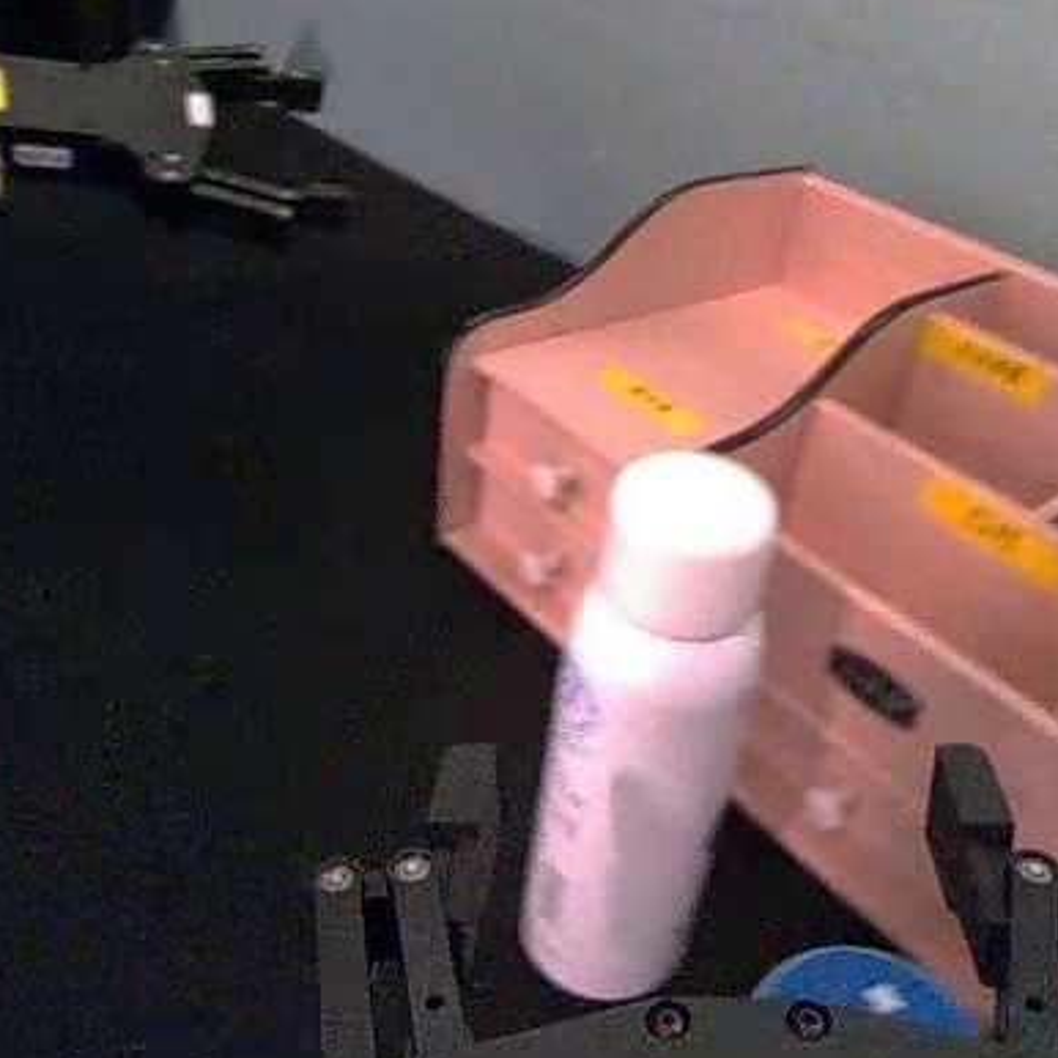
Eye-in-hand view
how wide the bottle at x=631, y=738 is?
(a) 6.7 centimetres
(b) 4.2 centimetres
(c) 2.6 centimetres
(b)
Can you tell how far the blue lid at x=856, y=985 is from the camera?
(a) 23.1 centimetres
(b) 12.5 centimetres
(a)
